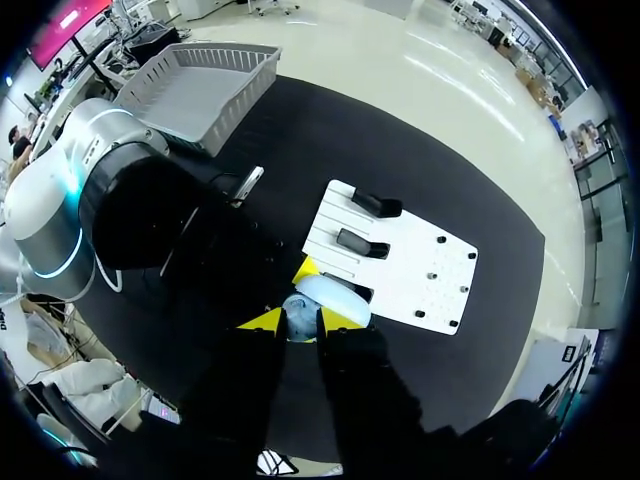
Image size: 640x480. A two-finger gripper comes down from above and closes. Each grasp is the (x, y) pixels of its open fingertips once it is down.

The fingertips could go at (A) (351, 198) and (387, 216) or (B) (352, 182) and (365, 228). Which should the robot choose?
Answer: B

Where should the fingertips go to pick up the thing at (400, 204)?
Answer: [[368, 223], [374, 193]]

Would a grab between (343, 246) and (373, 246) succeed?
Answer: No

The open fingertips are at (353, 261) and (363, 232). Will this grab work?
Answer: Yes

